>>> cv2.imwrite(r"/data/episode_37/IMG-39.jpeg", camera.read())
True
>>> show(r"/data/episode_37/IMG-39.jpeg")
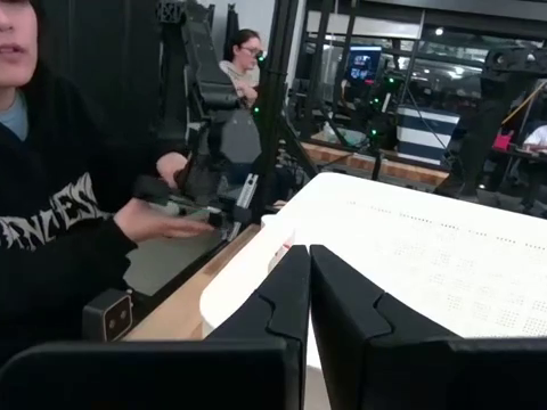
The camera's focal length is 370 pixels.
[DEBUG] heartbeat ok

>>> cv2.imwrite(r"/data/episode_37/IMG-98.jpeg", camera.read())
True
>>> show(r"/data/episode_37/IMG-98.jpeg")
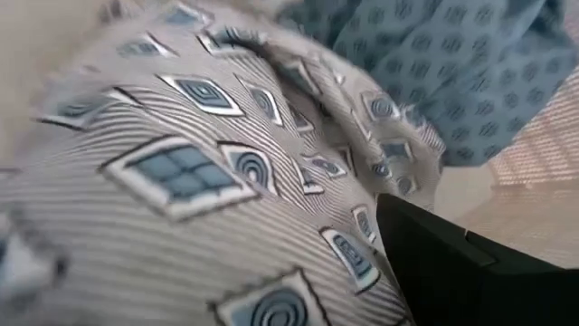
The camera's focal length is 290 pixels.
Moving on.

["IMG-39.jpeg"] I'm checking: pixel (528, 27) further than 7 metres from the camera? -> Nope
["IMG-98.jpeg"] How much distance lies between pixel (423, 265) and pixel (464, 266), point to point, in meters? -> Best guess: 0.016 metres.
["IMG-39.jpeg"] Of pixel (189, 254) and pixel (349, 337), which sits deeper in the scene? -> That would be pixel (189, 254).
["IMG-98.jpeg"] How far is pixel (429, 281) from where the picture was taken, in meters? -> The depth is 0.076 metres.
